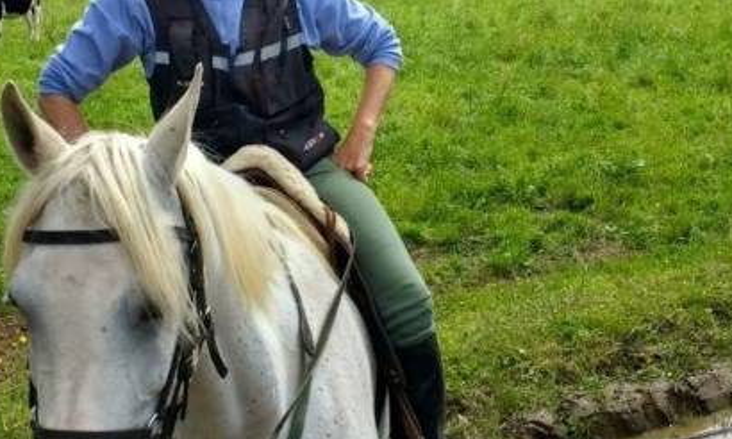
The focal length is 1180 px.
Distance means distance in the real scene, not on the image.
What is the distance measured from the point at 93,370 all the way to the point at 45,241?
272mm

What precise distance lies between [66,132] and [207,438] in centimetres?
124

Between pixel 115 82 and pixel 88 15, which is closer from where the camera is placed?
pixel 88 15

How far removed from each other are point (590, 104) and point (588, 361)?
21.5ft

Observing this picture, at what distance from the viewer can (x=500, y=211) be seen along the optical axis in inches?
400

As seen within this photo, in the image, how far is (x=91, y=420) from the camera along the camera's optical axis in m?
2.17

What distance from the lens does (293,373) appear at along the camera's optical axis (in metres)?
3.04

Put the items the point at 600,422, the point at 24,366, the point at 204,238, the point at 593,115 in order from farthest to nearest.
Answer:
the point at 593,115, the point at 24,366, the point at 600,422, the point at 204,238

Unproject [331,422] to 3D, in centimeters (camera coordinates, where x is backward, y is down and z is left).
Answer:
(-313, 54, 9)

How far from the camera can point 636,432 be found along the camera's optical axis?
20.2 feet

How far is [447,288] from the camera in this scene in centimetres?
876

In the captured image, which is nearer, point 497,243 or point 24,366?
point 24,366

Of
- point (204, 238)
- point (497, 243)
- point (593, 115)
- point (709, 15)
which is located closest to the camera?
point (204, 238)

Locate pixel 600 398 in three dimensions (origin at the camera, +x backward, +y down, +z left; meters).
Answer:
(-6.25, 0.96, -1.26)

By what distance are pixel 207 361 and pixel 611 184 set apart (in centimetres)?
821

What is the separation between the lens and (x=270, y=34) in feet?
12.1

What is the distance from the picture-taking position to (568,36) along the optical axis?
15.3 meters

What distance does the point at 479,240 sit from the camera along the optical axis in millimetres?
9613

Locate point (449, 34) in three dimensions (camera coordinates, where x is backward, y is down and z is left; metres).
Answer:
(-15.75, -2.46, -1.11)

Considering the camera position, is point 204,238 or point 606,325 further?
point 606,325

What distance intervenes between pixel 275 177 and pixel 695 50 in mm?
11889

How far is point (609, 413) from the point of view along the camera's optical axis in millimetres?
6137

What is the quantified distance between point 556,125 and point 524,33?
3.64m
